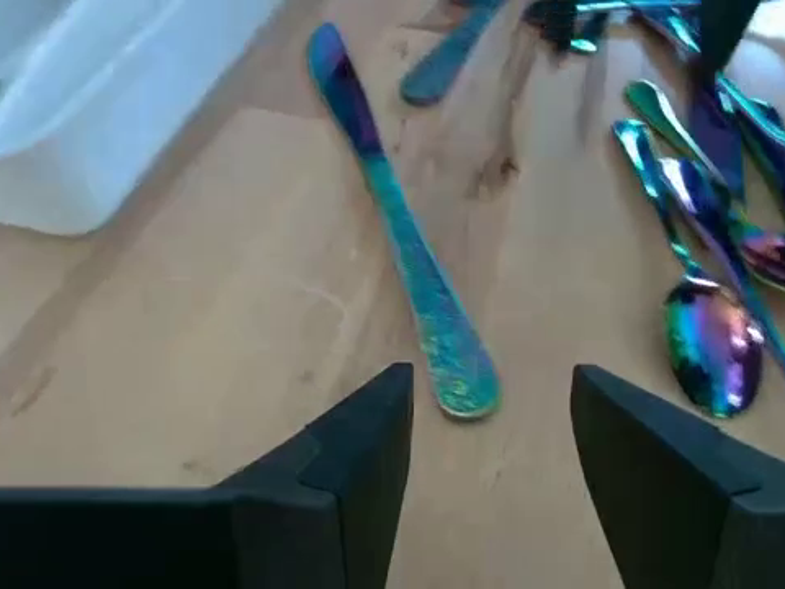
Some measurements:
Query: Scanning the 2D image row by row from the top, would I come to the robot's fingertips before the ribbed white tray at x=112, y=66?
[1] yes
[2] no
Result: 2
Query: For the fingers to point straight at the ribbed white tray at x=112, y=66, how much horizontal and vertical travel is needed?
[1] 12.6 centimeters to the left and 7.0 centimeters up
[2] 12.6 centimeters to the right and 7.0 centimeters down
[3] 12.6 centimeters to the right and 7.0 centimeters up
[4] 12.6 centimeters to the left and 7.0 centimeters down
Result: 1
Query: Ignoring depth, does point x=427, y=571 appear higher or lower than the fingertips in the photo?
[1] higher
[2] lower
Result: 2
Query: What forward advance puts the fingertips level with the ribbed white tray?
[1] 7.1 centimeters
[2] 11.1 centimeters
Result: 2
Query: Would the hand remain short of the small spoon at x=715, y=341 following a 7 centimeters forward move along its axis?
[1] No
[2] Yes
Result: 1
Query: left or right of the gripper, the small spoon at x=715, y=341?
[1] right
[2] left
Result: 1
